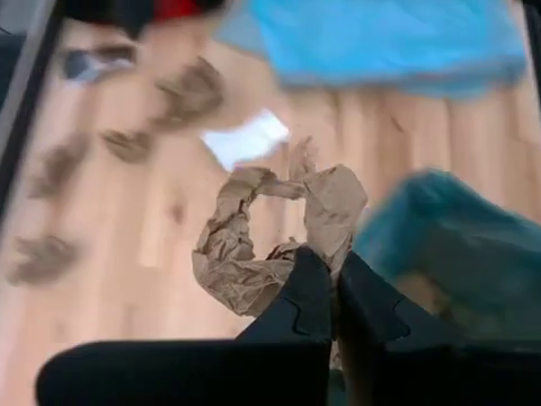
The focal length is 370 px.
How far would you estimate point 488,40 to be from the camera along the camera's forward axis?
0.519m

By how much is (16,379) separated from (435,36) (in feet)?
2.323

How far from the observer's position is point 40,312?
0.455m

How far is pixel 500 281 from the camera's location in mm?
244

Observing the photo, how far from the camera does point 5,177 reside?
504 mm

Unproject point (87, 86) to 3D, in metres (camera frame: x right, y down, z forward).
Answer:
(-0.264, -0.169, 0.551)

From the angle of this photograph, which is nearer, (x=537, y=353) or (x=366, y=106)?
(x=537, y=353)

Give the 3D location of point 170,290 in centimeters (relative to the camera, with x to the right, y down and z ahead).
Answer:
(-12.0, 10.7, 45.4)

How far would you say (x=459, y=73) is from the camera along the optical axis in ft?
1.685

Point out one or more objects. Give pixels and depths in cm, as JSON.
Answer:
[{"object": "looped brown paper scrap", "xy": [276, 230], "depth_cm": 47.3}]

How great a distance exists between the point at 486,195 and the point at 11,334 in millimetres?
617

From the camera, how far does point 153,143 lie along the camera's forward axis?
515mm

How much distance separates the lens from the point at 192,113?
0.527 metres

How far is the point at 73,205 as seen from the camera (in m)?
0.494

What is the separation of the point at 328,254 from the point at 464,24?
59.3 centimetres

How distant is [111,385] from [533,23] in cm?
74.3

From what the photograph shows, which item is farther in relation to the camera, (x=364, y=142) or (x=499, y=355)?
(x=364, y=142)

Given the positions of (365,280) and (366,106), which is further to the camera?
(366,106)
